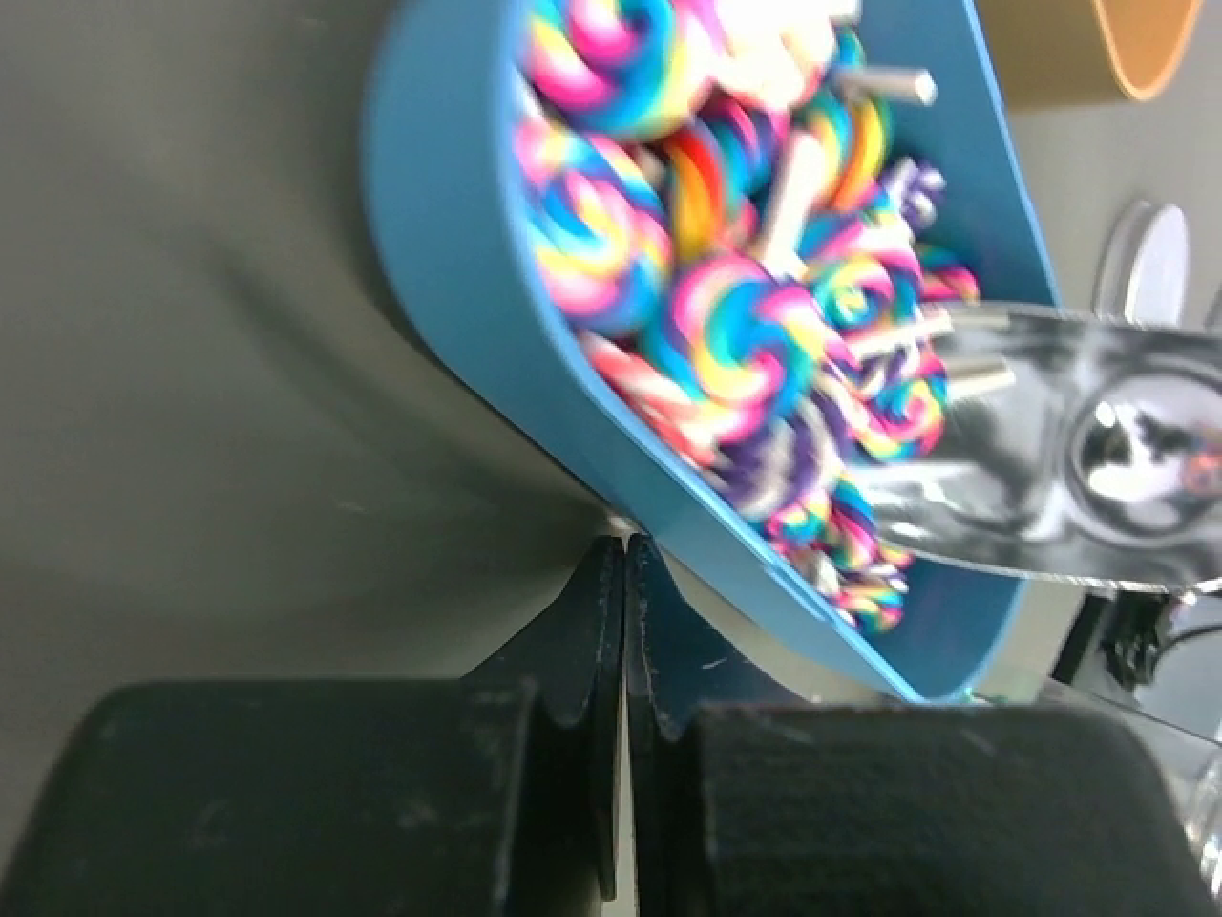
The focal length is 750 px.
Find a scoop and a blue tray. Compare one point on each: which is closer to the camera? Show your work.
Scoop: at (1075, 476), depth ≈ 17.2 cm
Blue tray: at (443, 199), depth ≈ 8.3 cm
Compare the depths: 8.3 < 17.2
Answer: blue tray
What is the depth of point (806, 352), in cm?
12.0
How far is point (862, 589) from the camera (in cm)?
17.3
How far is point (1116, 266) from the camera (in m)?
0.32
